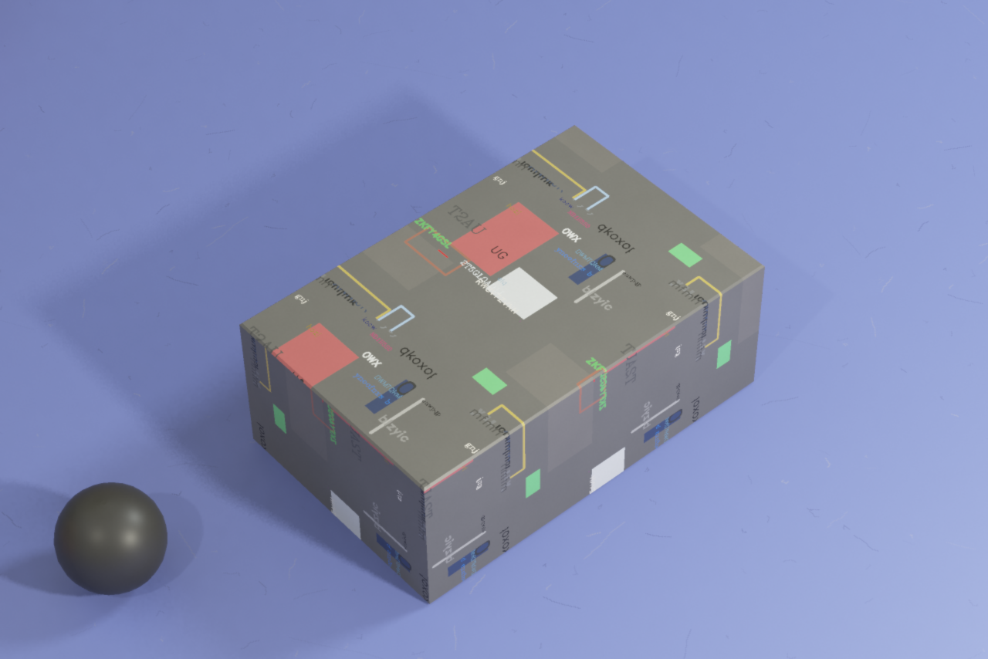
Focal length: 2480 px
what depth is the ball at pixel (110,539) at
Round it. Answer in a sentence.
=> Relative to the camera, the ball at pixel (110,539) sits at a depth of 86 centimetres.
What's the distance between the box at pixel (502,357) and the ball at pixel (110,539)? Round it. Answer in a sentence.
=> The vector from the box at pixel (502,357) to the ball at pixel (110,539) has a length of 15 centimetres.
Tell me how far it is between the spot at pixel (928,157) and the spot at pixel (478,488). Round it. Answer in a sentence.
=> The estimated distance from the spot at pixel (478,488) to the spot at pixel (928,157) is 29 centimetres.
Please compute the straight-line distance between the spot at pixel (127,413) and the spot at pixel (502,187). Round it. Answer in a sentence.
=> The straight-line distance between the spot at pixel (127,413) and the spot at pixel (502,187) is 17 centimetres.
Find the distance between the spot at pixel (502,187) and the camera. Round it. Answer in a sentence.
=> Looking through the camera, the spot at pixel (502,187) is about 94 centimetres away.
